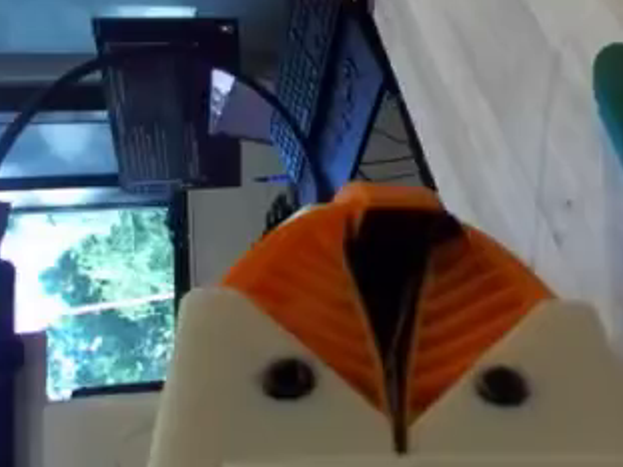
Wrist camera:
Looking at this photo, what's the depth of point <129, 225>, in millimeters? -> 3495 millimeters
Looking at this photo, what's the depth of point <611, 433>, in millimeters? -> 124 millimeters
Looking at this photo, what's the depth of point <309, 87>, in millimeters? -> 1111 millimeters
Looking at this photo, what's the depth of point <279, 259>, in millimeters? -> 171 millimeters
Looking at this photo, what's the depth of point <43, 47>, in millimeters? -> 3235 millimeters
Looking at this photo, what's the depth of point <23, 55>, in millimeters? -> 3294 millimeters
